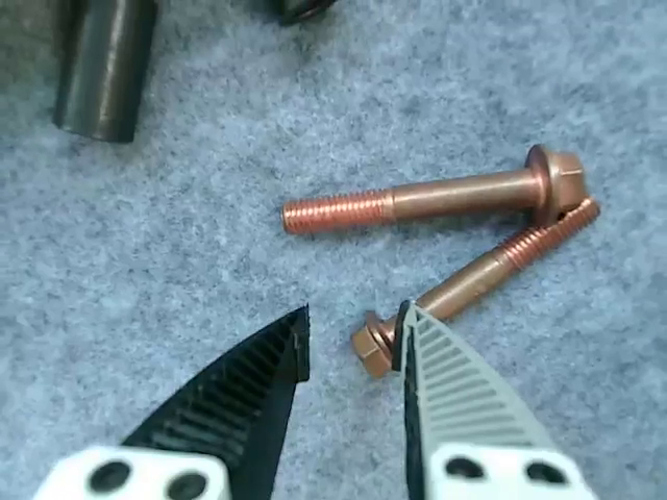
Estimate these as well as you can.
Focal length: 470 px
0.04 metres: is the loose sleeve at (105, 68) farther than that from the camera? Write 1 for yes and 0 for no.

1

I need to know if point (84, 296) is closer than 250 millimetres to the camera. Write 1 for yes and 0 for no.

1

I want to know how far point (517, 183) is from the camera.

11.9 centimetres

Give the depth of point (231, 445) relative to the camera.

8.1 centimetres

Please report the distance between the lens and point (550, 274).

13.5 centimetres

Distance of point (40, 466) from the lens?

16.1 centimetres

